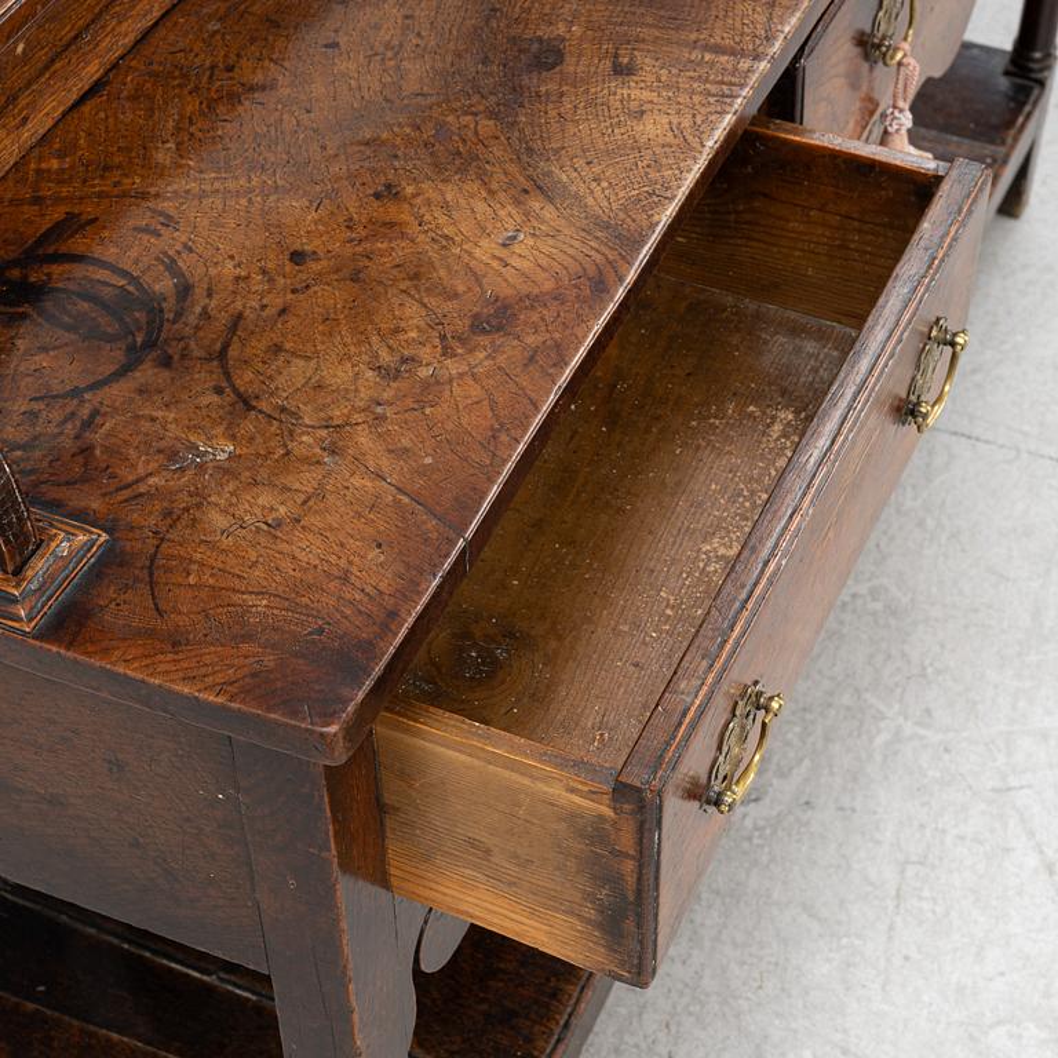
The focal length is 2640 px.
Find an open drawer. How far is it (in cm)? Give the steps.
Pixel: (674, 551)
Endpoints: (481, 923), (887, 159)
Apparent size = √((887 - 481)² + (923 - 159)²) = 865 px
Physical size ≈ 59.9 cm
Depth = focal length · physical size / apparent size = 2640 · 59.9 / 865 = 182.8 cm
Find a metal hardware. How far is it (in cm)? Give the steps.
Pixel: (736, 748)
Endpoints: (717, 810), (763, 690)
Apparent size = √((763 - 717)² + (810 - 690)²) = 129 px
Physical size ≈ 8.1 cm
Depth = focal length · physical size / apparent size = 2640 · 8.1 / 129 = 165.8 cm
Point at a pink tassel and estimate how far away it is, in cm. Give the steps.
Pixel: (901, 104)
Endpoints: (897, 149), (908, 42)
Apparent size = √((908 - 897)² + (149 - 42)²) = 108 px
Physical size ≈ 8.9 cm
Depth = focal length · physical size / apparent size = 2640 · 8.9 / 108 = 217.6 cm
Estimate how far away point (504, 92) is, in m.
1.805
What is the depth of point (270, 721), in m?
1.457
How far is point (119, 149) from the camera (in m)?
1.757
